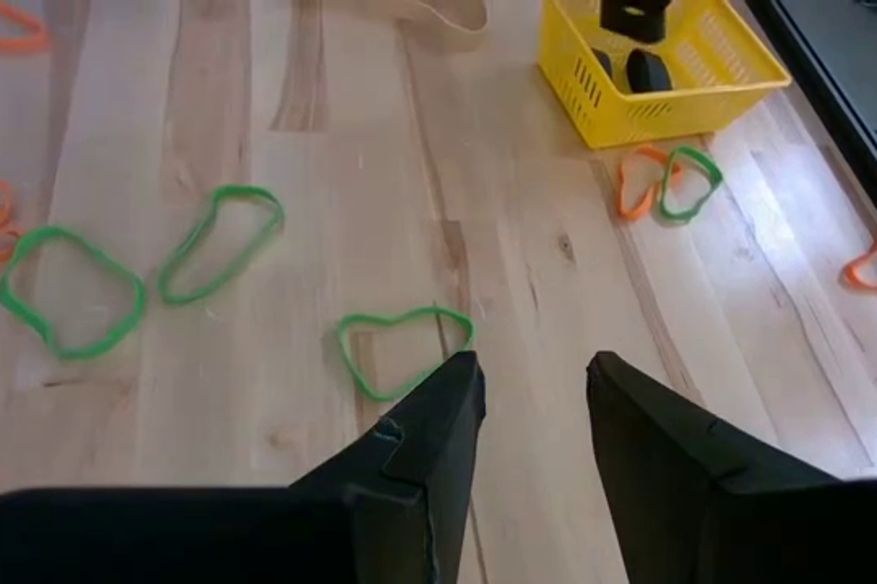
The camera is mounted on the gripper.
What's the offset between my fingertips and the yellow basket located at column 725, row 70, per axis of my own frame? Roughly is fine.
You'd move 16 cm right, 7 cm up and 33 cm forward.
